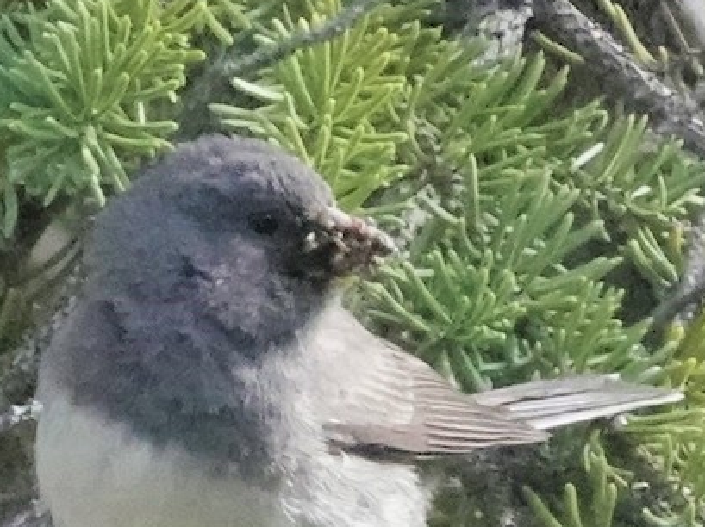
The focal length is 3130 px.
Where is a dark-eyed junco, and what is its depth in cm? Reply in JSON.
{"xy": [255, 403], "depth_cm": 44.3}
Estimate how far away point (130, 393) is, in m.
0.426
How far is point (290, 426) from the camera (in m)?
0.444
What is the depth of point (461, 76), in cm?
37.6
